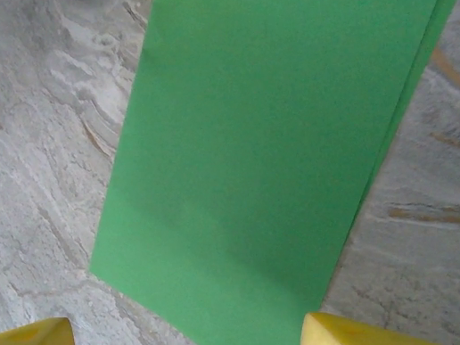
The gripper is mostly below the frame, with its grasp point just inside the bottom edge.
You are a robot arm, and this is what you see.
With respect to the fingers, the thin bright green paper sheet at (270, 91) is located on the right.
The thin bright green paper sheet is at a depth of 113 millimeters.
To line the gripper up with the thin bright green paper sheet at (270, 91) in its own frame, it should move 27 millimeters right and 56 millimeters up.
